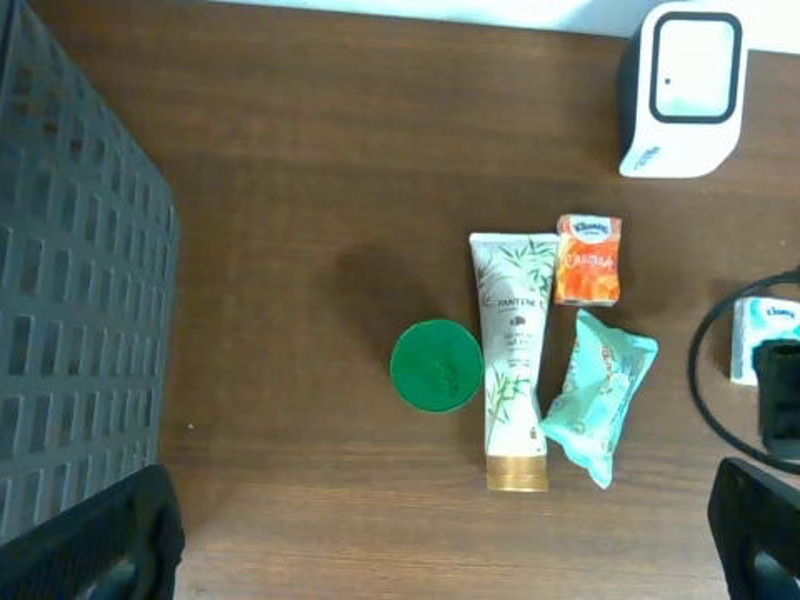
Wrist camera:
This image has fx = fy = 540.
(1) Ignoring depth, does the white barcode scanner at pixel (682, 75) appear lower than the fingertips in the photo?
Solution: No.
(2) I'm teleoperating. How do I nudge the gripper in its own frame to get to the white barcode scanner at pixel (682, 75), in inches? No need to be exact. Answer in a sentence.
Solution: The TCP reaches the white barcode scanner at pixel (682, 75) after a tool-frame translation of 7 inches right, 2 inches up and 16 inches forward.
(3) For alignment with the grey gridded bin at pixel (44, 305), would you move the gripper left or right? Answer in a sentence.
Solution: To line up with the grey gridded bin at pixel (44, 305), the gripper must shift left.
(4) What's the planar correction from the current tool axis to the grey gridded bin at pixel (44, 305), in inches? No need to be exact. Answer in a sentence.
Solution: Aligning the claw with the grey gridded bin at pixel (44, 305) in the tool frame takes 8 inches left and 2 inches down.
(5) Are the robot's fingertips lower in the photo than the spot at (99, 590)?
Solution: No.
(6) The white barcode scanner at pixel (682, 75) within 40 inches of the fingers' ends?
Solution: yes
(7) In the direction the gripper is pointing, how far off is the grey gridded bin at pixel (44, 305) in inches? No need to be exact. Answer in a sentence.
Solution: The forward offset of the grey gridded bin at pixel (44, 305) from the gripper's fingertips along the gripper's axis is 7 inches.
